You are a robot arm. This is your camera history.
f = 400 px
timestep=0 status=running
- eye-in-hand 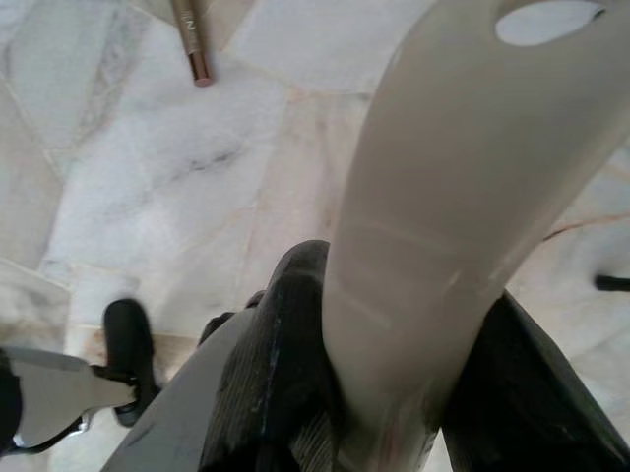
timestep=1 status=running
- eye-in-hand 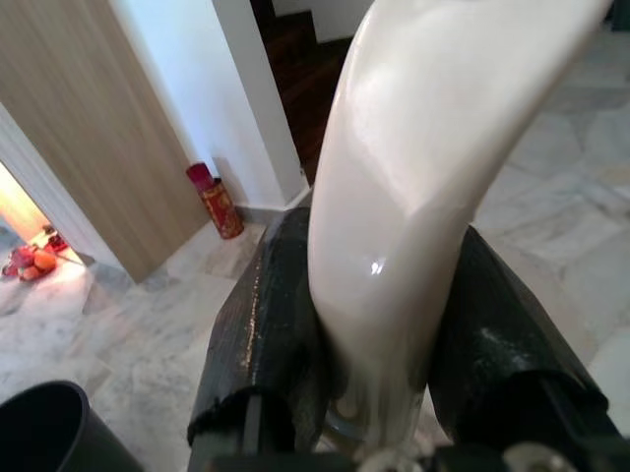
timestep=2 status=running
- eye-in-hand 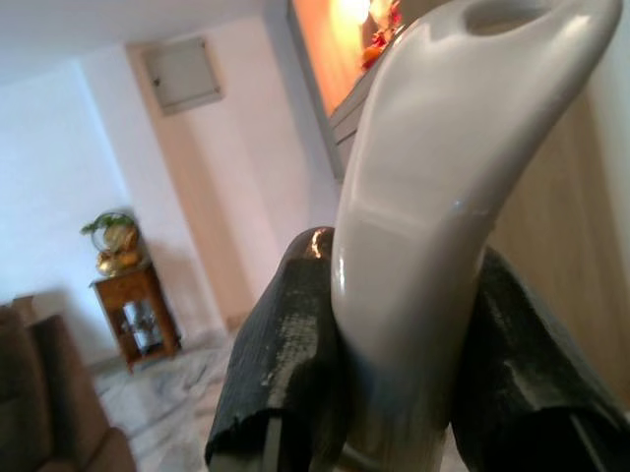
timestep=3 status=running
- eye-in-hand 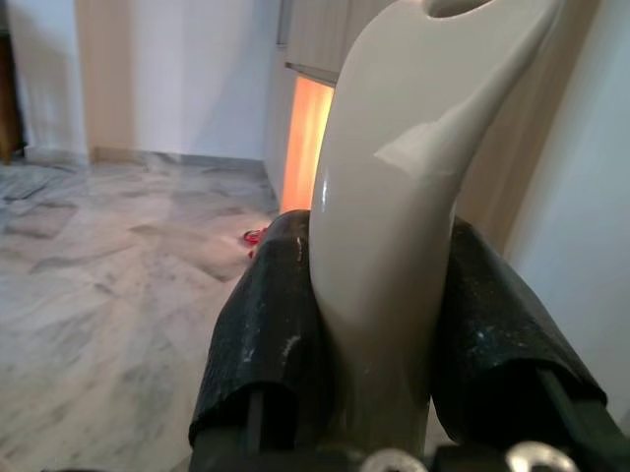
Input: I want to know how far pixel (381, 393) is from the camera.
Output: 2.6 in.
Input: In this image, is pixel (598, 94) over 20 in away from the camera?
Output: Yes.
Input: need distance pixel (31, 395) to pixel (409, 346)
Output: 44.9 in.
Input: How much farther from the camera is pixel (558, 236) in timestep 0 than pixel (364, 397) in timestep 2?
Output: 22.2 in.
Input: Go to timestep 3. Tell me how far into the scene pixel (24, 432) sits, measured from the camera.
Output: 33.2 in.
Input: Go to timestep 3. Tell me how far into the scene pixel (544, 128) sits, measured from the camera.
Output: 36.4 in.
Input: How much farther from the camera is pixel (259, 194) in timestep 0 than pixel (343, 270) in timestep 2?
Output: 22.6 in.
